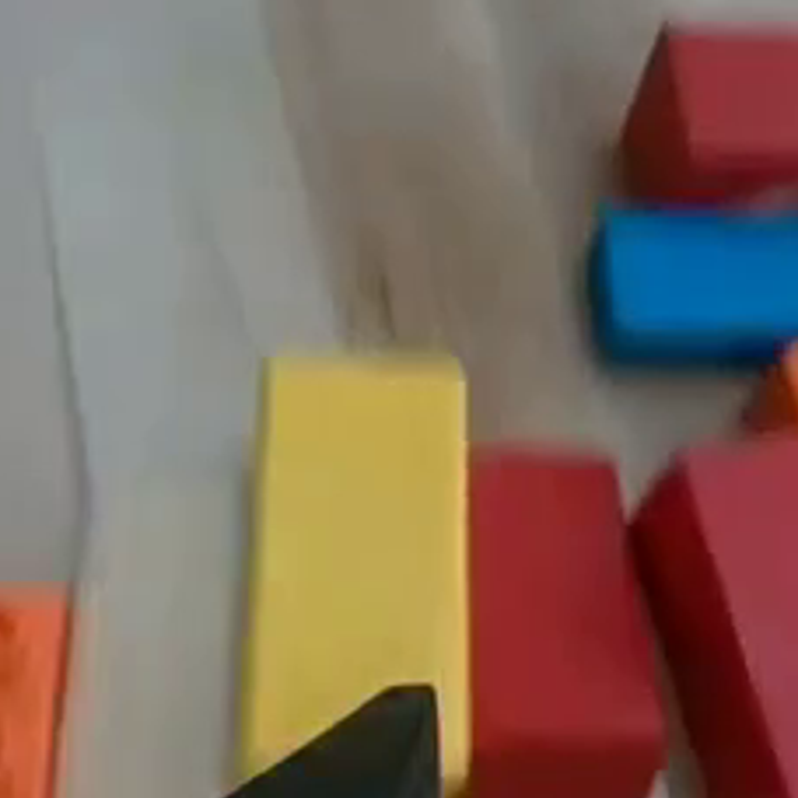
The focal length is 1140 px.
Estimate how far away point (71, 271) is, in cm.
19.2
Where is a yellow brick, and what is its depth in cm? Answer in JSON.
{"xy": [358, 607], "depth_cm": 15.2}
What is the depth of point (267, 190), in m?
0.20
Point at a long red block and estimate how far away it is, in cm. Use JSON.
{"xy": [568, 712], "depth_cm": 16.0}
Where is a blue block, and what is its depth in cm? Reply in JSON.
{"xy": [715, 288], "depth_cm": 20.0}
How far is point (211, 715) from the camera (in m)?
0.17
